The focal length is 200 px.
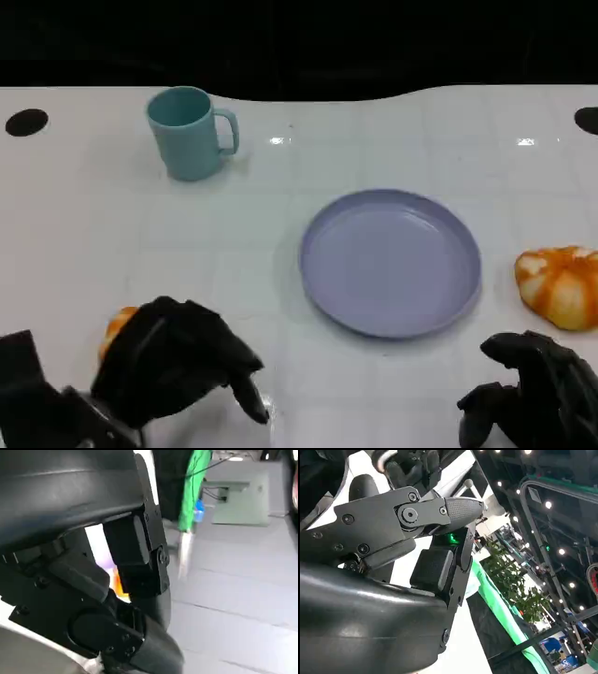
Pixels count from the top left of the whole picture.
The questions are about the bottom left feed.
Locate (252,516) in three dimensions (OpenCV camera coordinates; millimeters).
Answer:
(606, -264, 1180)

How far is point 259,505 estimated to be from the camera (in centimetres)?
121.6

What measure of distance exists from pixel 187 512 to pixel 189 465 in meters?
0.208

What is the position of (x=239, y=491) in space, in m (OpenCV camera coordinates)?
(0.581, -0.454, 1.288)

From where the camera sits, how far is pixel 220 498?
1.295 meters

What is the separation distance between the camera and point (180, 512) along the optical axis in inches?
36.53

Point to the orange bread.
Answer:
[115, 581]

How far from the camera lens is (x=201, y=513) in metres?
1.204

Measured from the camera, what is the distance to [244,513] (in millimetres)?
1202

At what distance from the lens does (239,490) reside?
1286 mm

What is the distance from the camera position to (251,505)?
1225mm

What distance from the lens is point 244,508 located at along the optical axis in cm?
121.7
